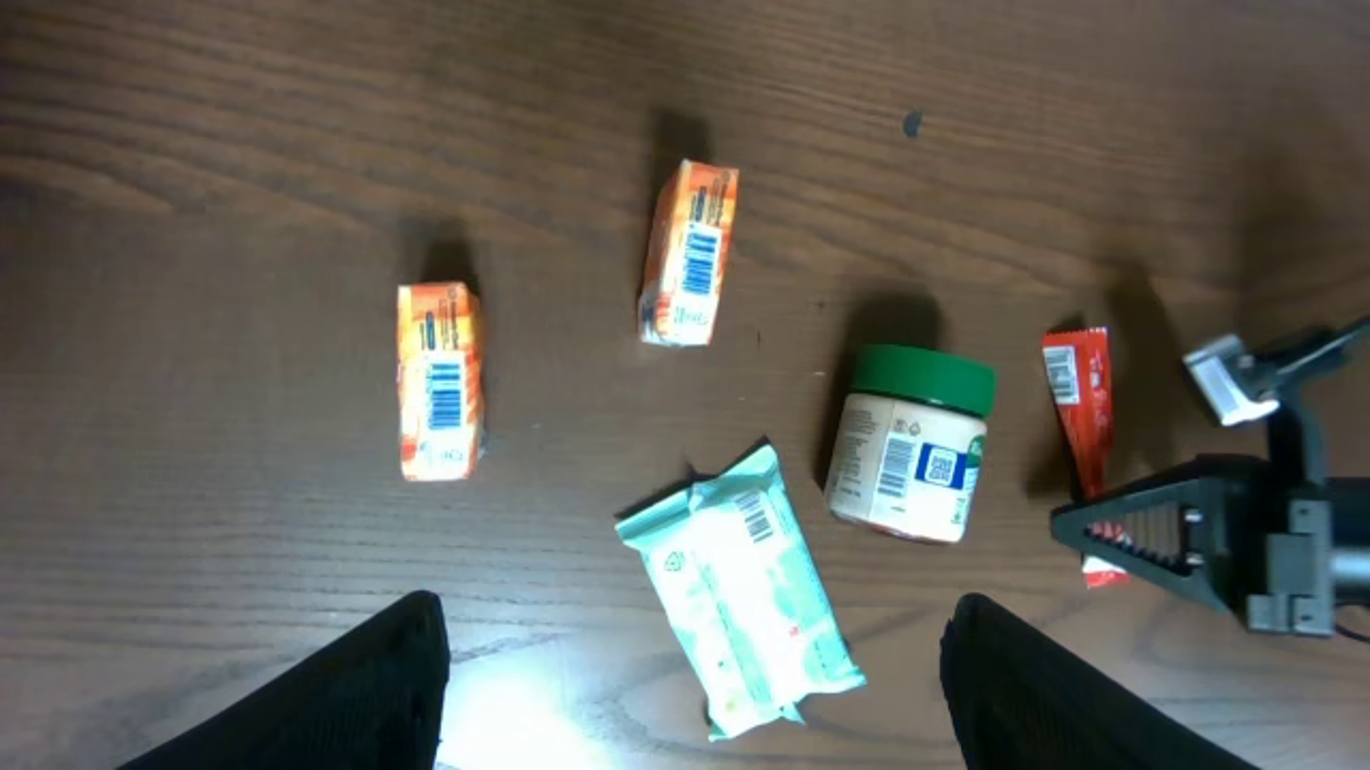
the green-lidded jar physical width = 6.3cm
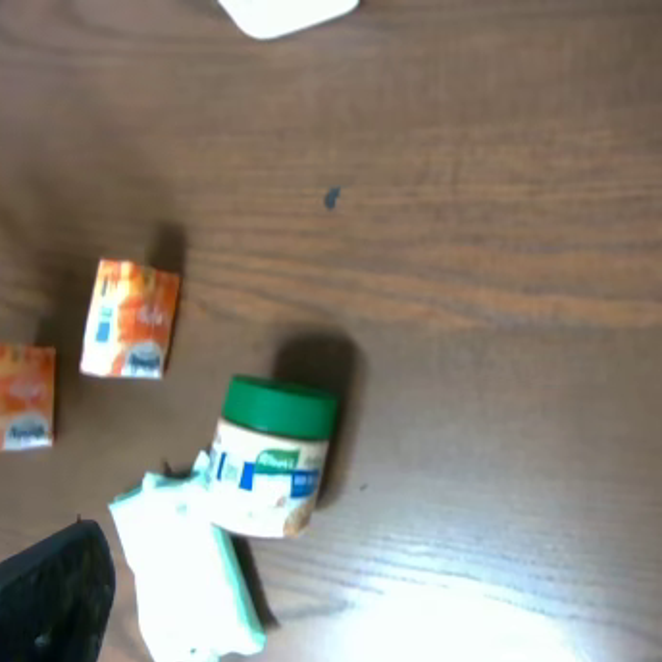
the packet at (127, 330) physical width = 5.1cm
